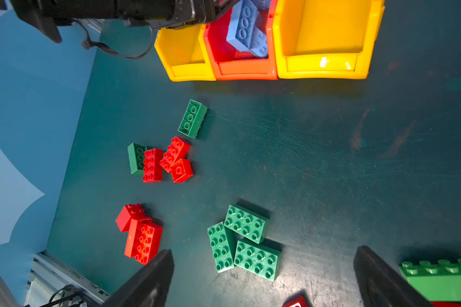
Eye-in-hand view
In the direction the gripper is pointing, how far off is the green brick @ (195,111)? 29.1 centimeters
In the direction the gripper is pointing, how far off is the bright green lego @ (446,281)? 4.2 centimeters
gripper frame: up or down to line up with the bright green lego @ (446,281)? down
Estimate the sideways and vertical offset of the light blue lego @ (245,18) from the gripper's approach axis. 1.2 centimeters left, 13.5 centimeters up
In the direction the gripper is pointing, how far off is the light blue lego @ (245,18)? 29.4 centimeters
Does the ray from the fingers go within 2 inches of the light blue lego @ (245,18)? no
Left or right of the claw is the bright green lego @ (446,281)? right
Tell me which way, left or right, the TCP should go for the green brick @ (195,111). left
